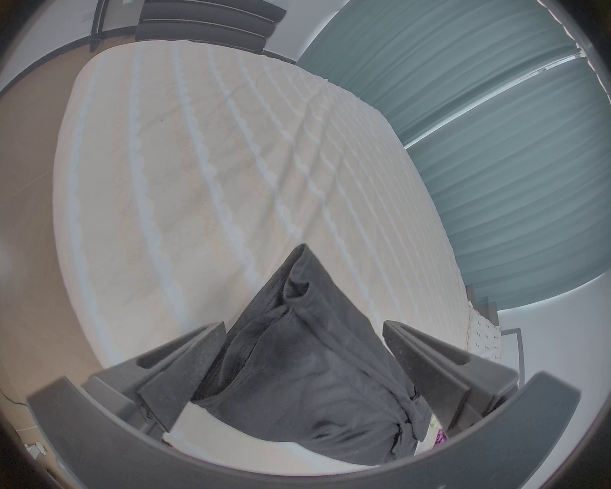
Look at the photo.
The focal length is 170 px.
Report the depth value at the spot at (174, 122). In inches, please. 6.3 in
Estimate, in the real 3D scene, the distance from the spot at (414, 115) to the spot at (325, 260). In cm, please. 157.8 cm
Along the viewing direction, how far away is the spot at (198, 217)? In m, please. 0.157 m
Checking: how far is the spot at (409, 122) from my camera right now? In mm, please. 1094 mm
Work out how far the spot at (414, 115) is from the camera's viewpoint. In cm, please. 104.0 cm
